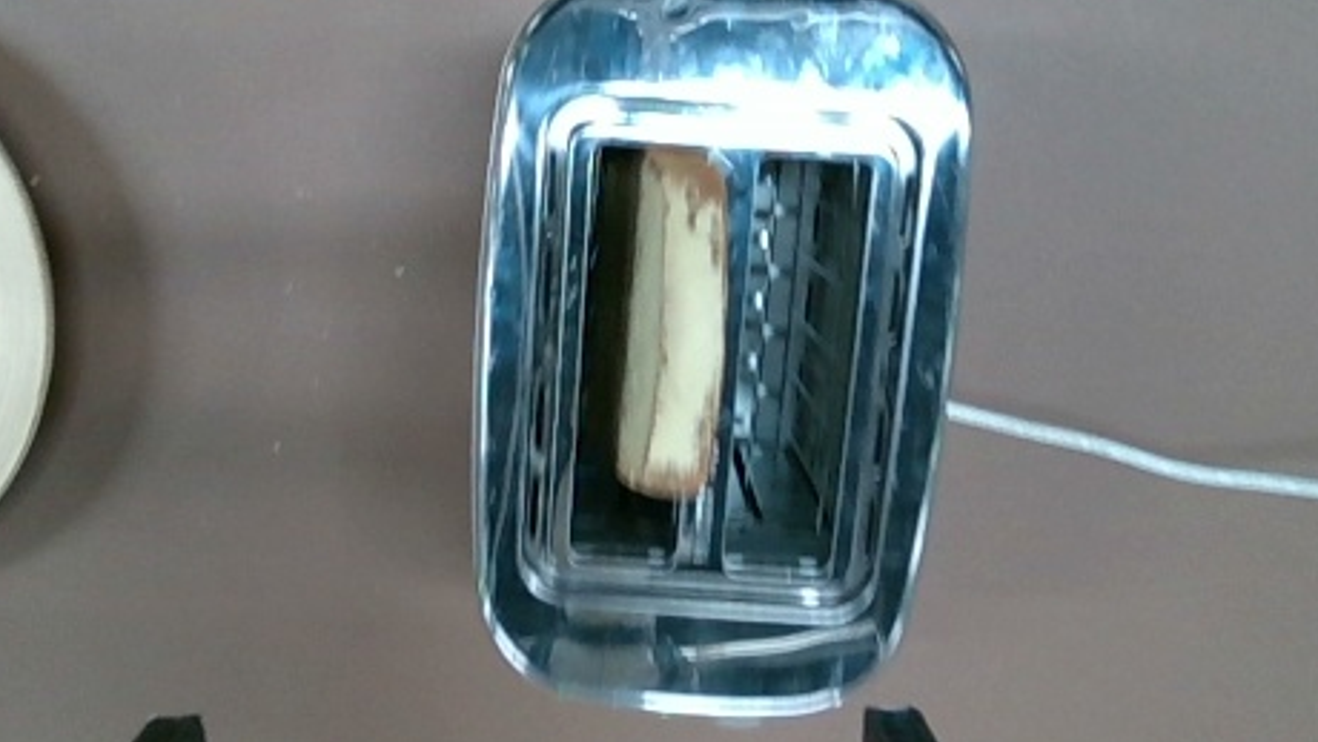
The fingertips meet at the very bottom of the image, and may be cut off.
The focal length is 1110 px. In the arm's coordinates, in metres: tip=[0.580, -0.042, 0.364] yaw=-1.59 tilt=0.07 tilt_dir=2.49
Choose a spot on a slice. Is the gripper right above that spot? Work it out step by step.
Slice: pixel (666, 396)
Where the gripper would land: (612, 317)
Offset right in the picture ≈ 0.022 m
Offset up in the picture ≈ 0.006 m (as if seen from straight overhead; perspective puts the point's pixel below the landing spot)
Picture right, in the arm's axes = (cos(yaw), sin(yaw)) = (cos(-1.59), sin(-1.59)) = (-0.019, -1.000)
Picture up, in the arm's axes = (-sin(yaw), cos(yaw)) = (1.000, -0.019)
Move = offset right × picture right + offset up × picture up = 0.022 × (-0.019, -1.000) + 0.006 × (1.000, -0.019) = (0.006, -0.022) m
Goal = tip + move = (0.580, -0.042) + (0.006, -0.022) = (0.586, -0.064) m
Distance to move = √(0.006² + (-0.022)²) = 0.023 m
Lined up (within 0.02 m)? 0.023 ≥ 0.02, so no
